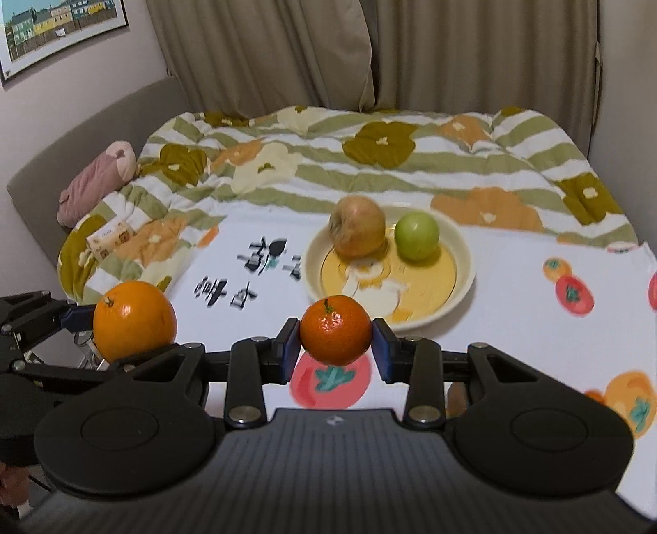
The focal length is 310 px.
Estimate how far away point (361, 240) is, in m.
0.348
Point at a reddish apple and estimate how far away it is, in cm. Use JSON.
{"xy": [357, 231], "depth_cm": 34.3}
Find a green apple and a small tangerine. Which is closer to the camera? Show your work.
Green apple: pixel (417, 236), depth ≈ 34.4 cm
Small tangerine: pixel (336, 330), depth ≈ 12.1 cm
Compare the depths: 12.1 < 34.4
Answer: small tangerine
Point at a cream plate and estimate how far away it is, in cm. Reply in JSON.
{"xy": [462, 266], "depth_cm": 33.3}
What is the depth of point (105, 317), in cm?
13.9
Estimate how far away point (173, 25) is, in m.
1.158
